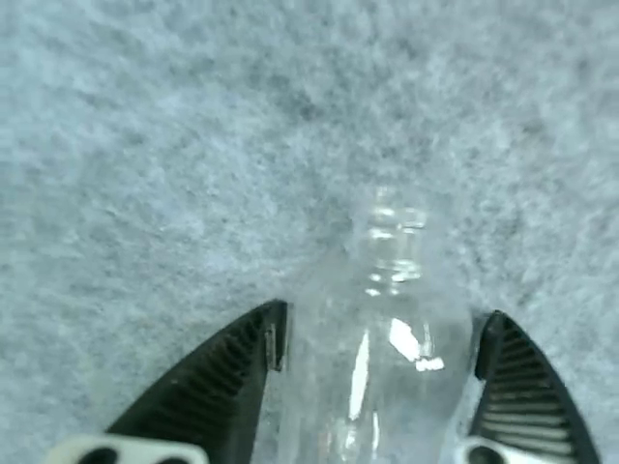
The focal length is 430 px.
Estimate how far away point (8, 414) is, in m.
0.129
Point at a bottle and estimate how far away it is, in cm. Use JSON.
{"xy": [381, 324], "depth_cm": 11.0}
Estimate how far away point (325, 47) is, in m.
0.098
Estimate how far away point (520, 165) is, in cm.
10.8
